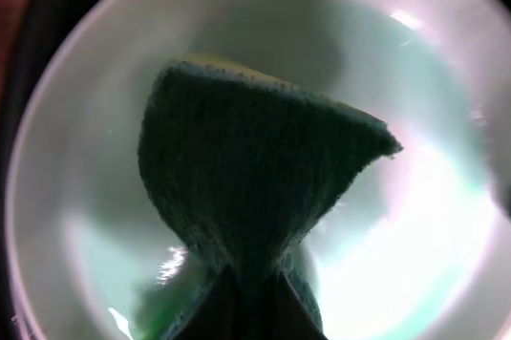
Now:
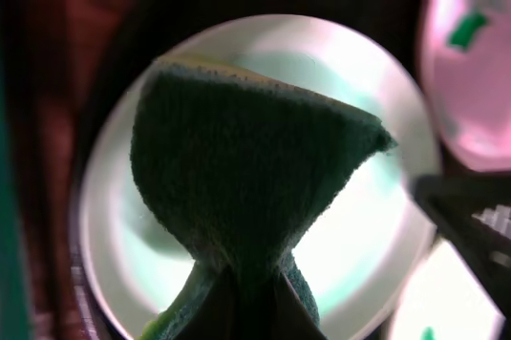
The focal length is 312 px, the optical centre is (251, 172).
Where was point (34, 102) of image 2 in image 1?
out of view
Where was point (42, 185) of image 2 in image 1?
out of view
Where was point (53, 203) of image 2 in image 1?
[0, 217]
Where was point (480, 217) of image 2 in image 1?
out of view
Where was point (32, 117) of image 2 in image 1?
out of view
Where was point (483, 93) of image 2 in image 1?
out of view
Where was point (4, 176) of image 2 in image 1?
out of view
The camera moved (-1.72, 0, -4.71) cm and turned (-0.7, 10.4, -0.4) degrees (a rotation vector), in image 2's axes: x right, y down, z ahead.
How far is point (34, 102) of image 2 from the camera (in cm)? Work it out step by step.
Match in image 1: out of view, so can't triangulate
Depth ≈ 12.7 cm
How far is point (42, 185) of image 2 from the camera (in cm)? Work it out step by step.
Match in image 1: out of view, so can't triangulate
Depth ≈ 13.4 cm
